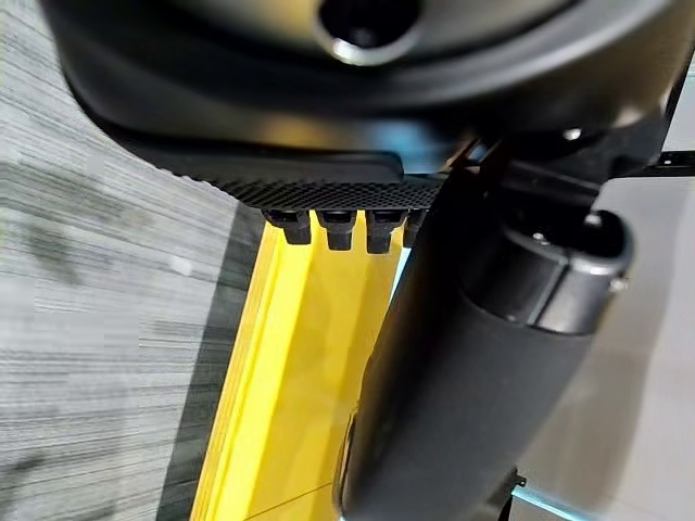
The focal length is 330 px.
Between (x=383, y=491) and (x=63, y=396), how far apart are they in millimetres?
701

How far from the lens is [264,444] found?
0.639 metres

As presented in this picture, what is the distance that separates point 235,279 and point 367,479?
0.755 metres

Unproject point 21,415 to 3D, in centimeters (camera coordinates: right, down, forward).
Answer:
(-53.5, 22.2, 49.9)

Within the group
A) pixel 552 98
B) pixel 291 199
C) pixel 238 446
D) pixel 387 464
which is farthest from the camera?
pixel 238 446

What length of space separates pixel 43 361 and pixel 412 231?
655mm

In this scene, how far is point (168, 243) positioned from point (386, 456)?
27.44 inches

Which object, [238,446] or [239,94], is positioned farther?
[238,446]

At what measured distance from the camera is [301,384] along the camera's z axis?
698mm

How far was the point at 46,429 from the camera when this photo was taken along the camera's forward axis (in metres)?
0.526

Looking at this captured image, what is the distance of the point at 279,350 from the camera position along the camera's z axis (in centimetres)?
64.0

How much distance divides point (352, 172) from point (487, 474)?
0.075 metres

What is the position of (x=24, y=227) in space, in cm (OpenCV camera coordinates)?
(-50.7, -6.7, 48.2)

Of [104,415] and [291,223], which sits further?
[104,415]

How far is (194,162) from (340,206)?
49 mm

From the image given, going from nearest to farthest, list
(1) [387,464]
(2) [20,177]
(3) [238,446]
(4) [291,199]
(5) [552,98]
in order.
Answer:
(5) [552,98] < (1) [387,464] < (4) [291,199] < (2) [20,177] < (3) [238,446]

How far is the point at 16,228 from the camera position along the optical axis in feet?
1.557

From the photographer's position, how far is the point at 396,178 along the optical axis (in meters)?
0.069

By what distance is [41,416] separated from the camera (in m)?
0.519

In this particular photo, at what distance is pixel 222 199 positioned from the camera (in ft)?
2.368

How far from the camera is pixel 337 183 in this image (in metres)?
0.082

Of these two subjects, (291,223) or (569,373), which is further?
(291,223)

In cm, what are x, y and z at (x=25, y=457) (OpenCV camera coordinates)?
(-53.9, 29.3, 50.6)
